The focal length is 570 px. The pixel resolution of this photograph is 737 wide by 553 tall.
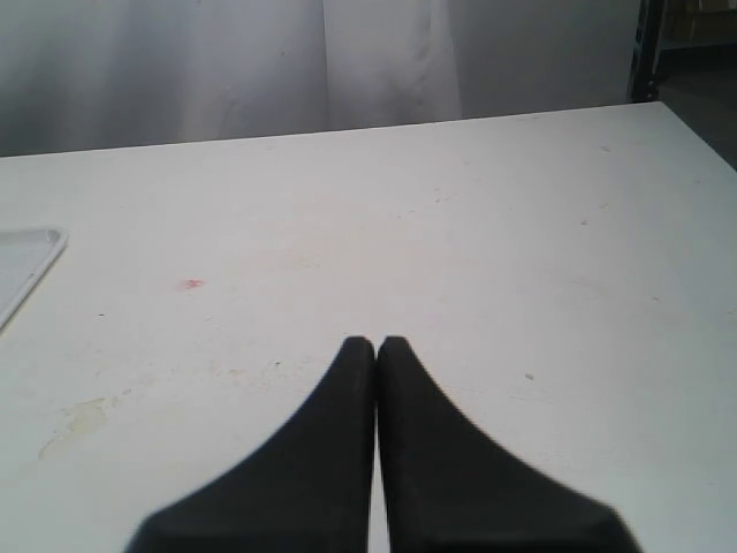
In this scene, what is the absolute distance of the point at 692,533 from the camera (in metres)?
0.26

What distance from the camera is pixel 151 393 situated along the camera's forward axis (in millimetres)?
365

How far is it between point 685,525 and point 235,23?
0.77 m

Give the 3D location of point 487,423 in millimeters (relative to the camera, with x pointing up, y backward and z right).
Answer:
(-97, -324, 68)

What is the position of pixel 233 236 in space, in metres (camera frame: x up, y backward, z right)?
(0.014, -0.517, -0.122)

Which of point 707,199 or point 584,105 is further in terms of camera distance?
point 584,105

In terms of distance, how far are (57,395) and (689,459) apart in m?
0.38

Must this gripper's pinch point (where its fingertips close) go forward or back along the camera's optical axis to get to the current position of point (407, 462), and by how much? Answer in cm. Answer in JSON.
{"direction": "back", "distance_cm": 4.9}

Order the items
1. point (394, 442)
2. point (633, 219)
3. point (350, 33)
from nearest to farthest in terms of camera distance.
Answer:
point (394, 442) < point (633, 219) < point (350, 33)

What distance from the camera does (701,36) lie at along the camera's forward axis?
2632mm

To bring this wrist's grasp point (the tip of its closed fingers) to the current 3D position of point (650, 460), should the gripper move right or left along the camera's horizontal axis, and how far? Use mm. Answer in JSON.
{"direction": "right", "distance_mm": 145}

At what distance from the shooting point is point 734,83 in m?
2.63

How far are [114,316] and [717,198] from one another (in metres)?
0.51

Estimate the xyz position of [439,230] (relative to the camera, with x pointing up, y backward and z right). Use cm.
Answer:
(1.9, -49.4, 6.3)

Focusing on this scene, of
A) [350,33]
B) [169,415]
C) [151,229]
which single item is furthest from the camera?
[350,33]

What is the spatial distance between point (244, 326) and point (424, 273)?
142 millimetres

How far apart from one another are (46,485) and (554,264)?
36.5cm

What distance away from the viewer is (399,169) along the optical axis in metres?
0.60

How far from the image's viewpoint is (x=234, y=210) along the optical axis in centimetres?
55.8

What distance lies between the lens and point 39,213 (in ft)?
1.92

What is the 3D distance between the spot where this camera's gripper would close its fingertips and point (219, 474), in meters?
0.23

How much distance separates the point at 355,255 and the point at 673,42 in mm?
2784

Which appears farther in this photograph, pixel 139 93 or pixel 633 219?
pixel 139 93

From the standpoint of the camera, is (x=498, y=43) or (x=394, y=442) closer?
(x=394, y=442)

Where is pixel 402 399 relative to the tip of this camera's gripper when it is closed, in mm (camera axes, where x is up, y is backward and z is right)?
(11, 31, 4)

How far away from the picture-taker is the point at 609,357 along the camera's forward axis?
14.05 inches

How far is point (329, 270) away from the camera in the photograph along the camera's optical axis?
0.46 metres
